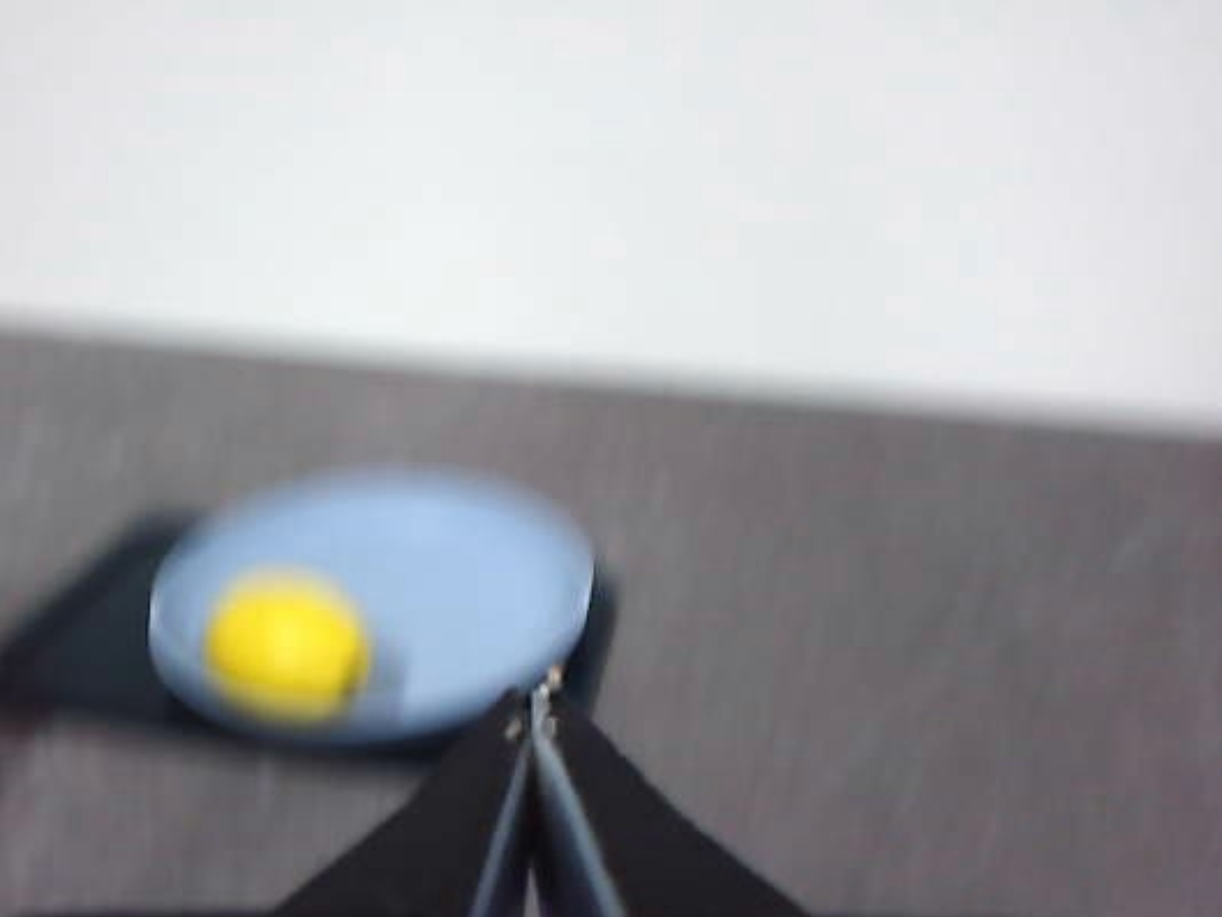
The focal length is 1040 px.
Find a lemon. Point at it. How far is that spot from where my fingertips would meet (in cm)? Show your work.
Where the fingertips would meet: at (541, 763), depth ≈ 12.3 cm
Lemon: at (287, 643), depth ≈ 40.7 cm
Forward = object depth − fingertip depth = 40.7 − 12.3 = 28.4 cm
Right of the fingertips ≈ -9.7 cm
Down from the fingertips ≈ 2.1 cm
Total distance = √(forward² + right² + down²) = √(28.4² + (-9.7)² + 2.1²) = 30.1 cm
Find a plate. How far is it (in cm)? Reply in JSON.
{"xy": [449, 569], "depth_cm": 52.3}
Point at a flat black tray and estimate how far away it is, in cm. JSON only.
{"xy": [65, 643], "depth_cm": 48.0}
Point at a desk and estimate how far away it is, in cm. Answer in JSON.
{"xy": [932, 659], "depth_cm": 48.9}
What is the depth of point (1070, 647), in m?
0.497
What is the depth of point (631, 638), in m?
0.498
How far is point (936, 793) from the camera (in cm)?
41.2
